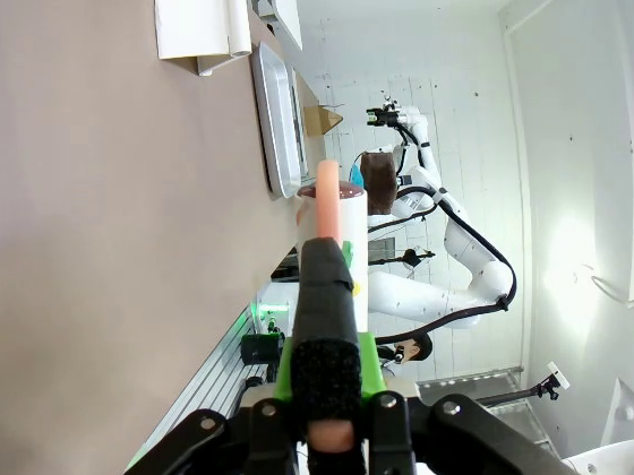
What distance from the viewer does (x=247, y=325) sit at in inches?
41.48

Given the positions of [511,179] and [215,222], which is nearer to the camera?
[215,222]

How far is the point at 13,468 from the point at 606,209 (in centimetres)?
297.7

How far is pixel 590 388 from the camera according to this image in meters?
2.490

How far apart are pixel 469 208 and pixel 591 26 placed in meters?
2.296

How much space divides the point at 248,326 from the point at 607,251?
8.104ft

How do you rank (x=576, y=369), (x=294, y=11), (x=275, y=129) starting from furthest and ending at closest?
(x=576, y=369)
(x=294, y=11)
(x=275, y=129)

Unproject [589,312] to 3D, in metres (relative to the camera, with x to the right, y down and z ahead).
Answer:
(2.049, 0.550, 2.567)

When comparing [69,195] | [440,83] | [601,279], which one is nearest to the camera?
[69,195]

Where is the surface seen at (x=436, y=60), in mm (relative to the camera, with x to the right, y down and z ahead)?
(1183, -1793, 3731)

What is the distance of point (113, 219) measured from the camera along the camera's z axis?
316 millimetres

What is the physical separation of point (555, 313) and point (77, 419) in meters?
3.807

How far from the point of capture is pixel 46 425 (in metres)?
0.198

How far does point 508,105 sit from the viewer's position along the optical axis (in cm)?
367.0

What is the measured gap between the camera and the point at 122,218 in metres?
0.328

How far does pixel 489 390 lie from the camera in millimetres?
4054

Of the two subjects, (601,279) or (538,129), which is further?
(538,129)

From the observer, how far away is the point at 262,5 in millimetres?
1488

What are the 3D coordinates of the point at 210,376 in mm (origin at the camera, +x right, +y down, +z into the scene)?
(-213, 272, 756)

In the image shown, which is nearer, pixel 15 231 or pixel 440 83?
pixel 15 231

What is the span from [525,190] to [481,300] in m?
3.149

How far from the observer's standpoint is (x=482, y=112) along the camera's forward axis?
374.7 cm

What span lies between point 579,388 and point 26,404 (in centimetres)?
359.0
